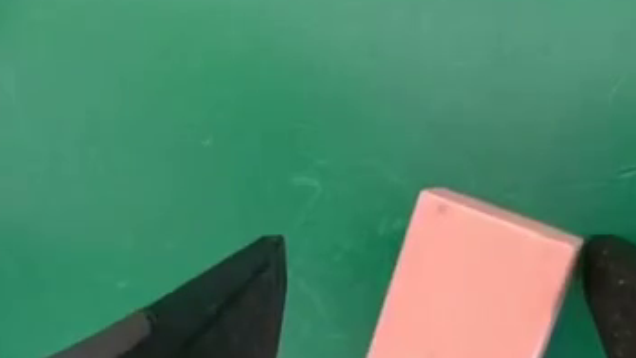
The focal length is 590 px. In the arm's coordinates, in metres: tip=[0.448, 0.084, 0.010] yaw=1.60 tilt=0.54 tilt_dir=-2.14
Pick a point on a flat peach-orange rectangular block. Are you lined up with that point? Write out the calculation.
Flat peach-orange rectangular block: at (458, 337)
Going straight down, the gripper lands at: (435, 256)
Error right in the image ≈ 0.005 m
Error up in the image ≈ -0.014 m
Image right, in the arm's axes = (cos(yaw), sin(yaw)) = (cos(1.60), sin(1.60)) = (-0.029, 1.000)
Image up, in the arm's axes = (-sin(yaw), cos(yaw)) = (-1.000, -0.029)
Move = error right × image right + error up × image up = 0.005 × (-0.029, 1.000) + (-0.014) × (-1.000, -0.029) = (0.014, 0.005) m
New position = tip + move = (0.448, 0.084) + (0.014, 0.005) = (0.462, 0.089) m
Distance to move = √(0.014² + 0.005²) = 0.015 m
Lined up (within 0.02 m)? 0.015 < 0.02, so yes
